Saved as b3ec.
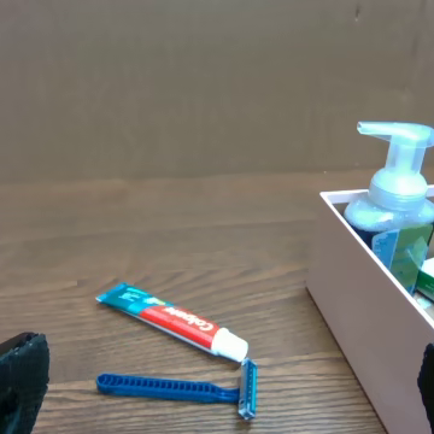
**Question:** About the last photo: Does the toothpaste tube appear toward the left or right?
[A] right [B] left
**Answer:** [B] left

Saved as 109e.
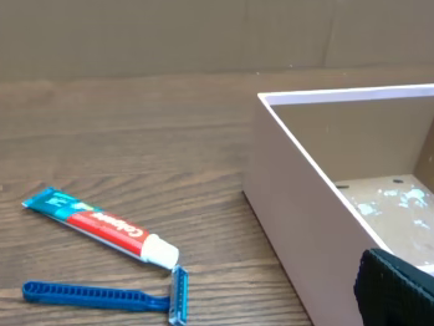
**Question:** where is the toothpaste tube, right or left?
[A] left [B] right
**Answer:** [A] left

